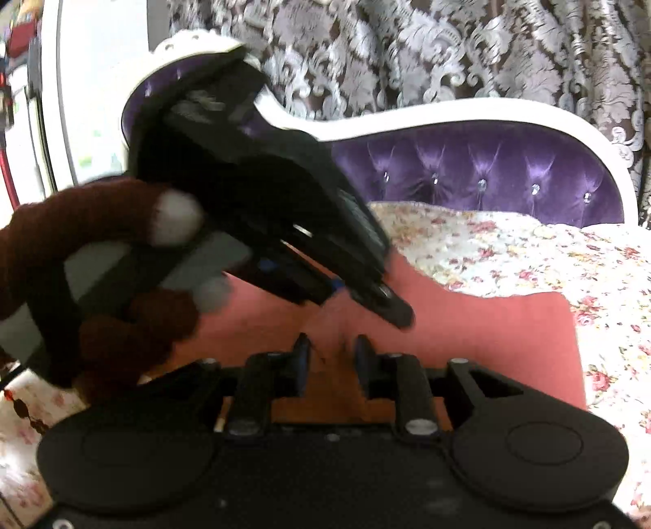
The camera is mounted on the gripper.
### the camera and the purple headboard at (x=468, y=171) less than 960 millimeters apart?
Yes.

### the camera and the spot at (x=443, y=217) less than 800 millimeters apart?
Yes.

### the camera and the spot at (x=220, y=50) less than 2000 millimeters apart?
Yes.

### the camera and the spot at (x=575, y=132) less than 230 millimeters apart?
No.

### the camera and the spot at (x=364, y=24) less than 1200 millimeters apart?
Yes.

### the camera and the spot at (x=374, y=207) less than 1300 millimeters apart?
Yes.

